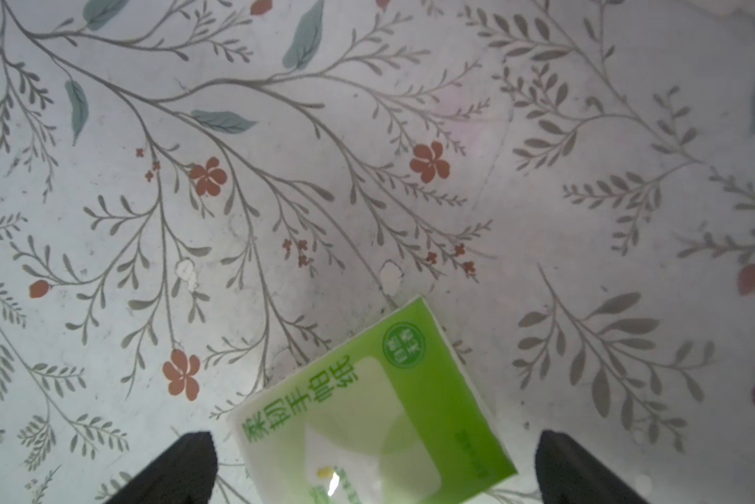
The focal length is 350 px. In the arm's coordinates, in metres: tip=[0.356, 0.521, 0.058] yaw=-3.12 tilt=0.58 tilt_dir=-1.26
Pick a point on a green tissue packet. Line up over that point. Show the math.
Green tissue packet: pixel (370, 445)
Spot straight below the gripper: (382, 442)
Offset right in the image ≈ -0.004 m
Offset up in the image ≈ -0.001 m
Image right, in the arm's axes = (cos(yaw), sin(yaw)) = (cos(-3.12), sin(-3.12)) = (-1.000, -0.022)
Image up, in the arm's axes = (-sin(yaw), cos(yaw)) = (0.022, -1.000)
Move = offset right × image right + offset up × image up = -0.004 × (-1.000, -0.022) + (-0.001) × (0.022, -1.000) = (0.004, 0.001) m
Goal = tip + move = (0.356, 0.521) + (0.004, 0.001) = (0.360, 0.522) m
Length of the move = √(0.004² + 0.001²) = 0.004 m
Already lined up (within 0.02 m)? 0.004 < 0.02, so yes
